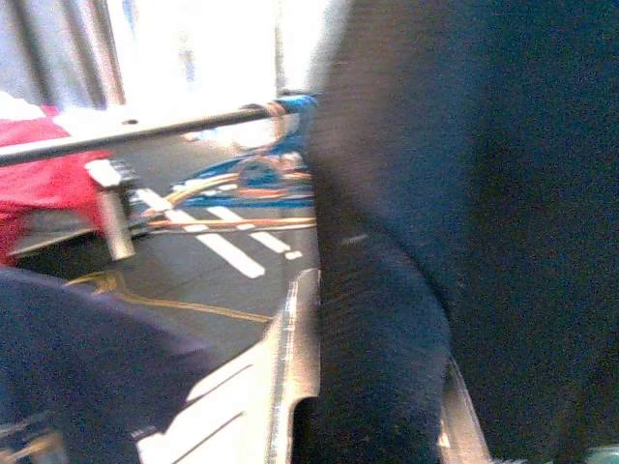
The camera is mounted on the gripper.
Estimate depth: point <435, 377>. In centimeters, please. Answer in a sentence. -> The camera is 6 cm from point <435, 377>.
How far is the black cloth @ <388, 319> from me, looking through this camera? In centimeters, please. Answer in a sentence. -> It's 6 cm away.
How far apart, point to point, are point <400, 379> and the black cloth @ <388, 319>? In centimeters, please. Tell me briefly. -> Roughly 1 cm in a straight line.
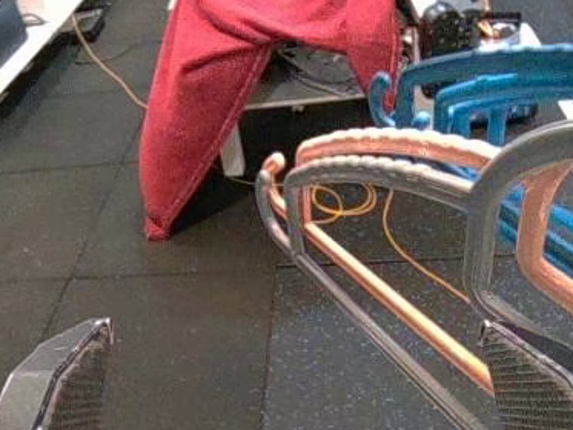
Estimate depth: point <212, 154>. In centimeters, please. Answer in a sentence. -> The camera is 127 cm from point <212, 154>.
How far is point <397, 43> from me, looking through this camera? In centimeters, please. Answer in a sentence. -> It's 108 cm away.
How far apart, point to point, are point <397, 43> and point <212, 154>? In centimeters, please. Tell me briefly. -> Roughly 42 cm in a straight line.
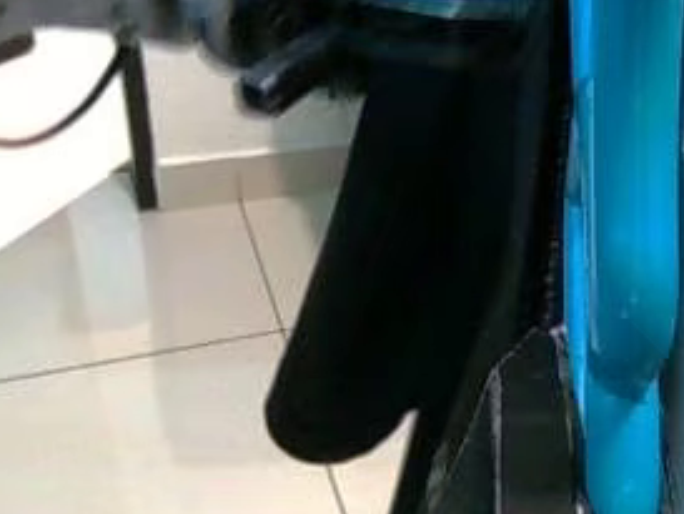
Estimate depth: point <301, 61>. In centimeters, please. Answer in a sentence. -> The camera is 29 cm from point <301, 61>.
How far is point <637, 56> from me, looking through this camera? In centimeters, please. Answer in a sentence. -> It's 7 cm away.
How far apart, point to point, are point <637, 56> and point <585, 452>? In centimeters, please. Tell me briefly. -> Roughly 3 cm in a straight line.
